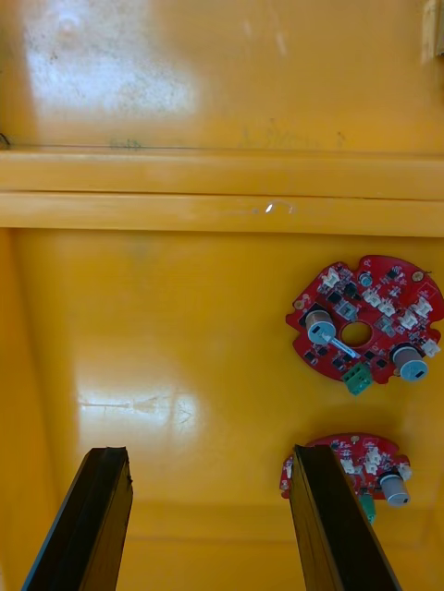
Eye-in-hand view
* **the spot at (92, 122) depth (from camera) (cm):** 19.9
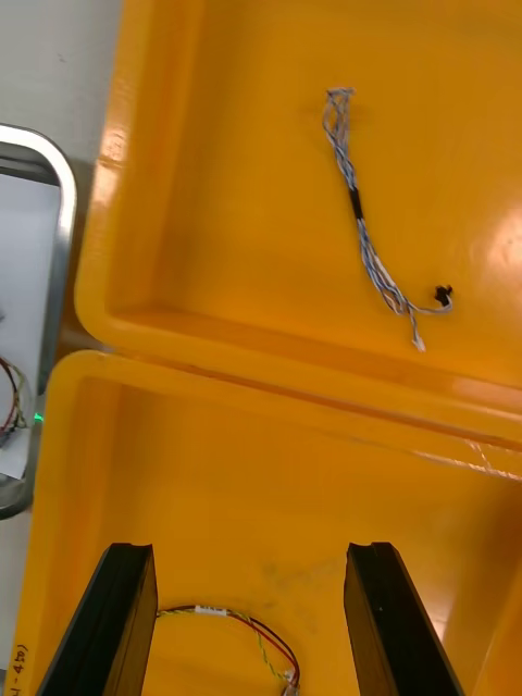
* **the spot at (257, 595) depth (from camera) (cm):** 31.7
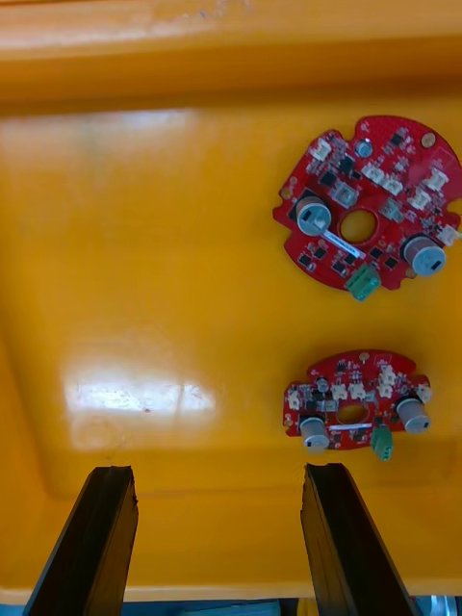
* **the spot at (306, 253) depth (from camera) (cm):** 20.8
